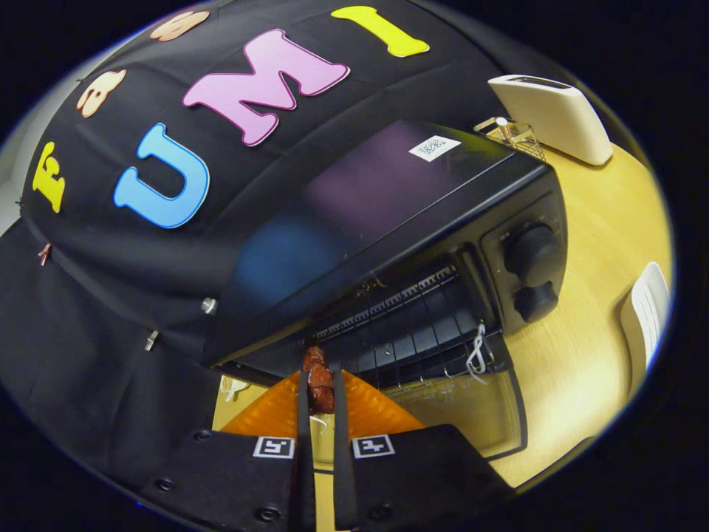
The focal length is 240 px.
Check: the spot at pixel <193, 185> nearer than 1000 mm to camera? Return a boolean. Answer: true
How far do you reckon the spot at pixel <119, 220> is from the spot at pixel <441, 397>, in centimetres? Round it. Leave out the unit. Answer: 101
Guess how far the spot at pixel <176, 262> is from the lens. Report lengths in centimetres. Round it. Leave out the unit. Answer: 67
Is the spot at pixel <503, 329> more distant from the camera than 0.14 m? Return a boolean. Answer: true
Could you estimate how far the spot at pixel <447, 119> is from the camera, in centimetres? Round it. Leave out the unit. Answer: 51
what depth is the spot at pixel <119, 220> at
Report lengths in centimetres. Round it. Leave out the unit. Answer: 52
